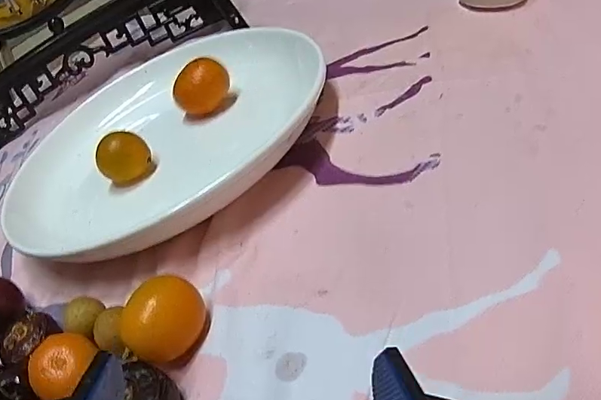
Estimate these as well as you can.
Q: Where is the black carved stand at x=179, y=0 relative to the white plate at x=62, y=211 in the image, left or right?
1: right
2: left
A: 1
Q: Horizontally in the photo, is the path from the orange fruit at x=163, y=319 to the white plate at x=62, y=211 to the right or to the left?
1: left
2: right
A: 1
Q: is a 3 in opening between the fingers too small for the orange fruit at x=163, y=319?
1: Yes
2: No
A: 2
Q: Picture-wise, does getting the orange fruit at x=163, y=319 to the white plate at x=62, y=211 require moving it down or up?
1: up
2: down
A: 1
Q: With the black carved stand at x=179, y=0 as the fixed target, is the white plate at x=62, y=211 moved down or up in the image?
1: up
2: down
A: 1
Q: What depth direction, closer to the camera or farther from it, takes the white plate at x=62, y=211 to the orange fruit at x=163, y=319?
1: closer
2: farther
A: 1
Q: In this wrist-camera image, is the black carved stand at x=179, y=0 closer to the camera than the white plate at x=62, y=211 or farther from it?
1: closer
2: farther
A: 2
